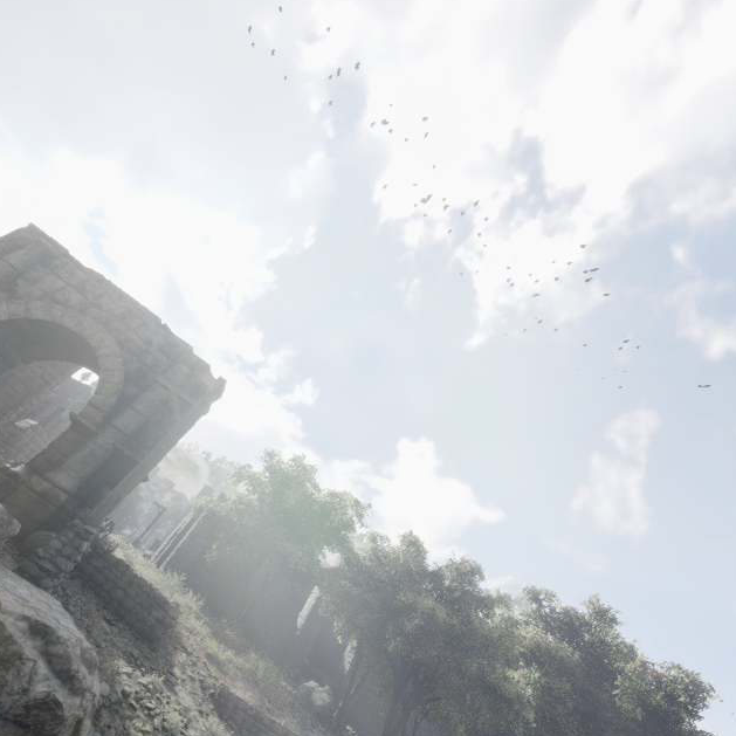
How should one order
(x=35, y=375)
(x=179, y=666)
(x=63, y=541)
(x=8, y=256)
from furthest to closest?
(x=35, y=375) → (x=8, y=256) → (x=179, y=666) → (x=63, y=541)

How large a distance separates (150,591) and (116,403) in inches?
202

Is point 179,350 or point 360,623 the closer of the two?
point 179,350

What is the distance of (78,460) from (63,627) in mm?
5481

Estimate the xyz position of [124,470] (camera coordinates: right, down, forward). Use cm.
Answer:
(-663, 281, 1019)

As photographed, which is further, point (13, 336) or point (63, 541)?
point (13, 336)

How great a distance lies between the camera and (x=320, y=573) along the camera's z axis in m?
19.1

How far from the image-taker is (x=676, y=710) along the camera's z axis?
17124 mm

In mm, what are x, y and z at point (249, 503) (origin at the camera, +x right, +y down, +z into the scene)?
(-6551, 7524, 20735)

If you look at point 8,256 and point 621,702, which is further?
point 621,702

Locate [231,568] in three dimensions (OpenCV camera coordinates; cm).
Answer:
(-910, 1329, 2488)

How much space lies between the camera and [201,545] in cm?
2424

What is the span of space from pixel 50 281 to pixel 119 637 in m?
10.0

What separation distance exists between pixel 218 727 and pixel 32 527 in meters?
6.05

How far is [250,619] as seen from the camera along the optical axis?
24.5 m

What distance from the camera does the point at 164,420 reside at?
11.1 meters

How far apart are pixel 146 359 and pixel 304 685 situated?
1575 centimetres

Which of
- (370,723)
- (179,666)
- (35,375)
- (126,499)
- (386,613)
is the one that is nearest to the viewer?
(179,666)

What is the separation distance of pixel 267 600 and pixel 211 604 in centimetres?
364

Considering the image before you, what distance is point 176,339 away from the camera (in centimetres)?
1227

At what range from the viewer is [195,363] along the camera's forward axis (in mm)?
12222

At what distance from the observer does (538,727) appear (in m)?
19.7

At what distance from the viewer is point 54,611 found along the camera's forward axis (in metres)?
5.65
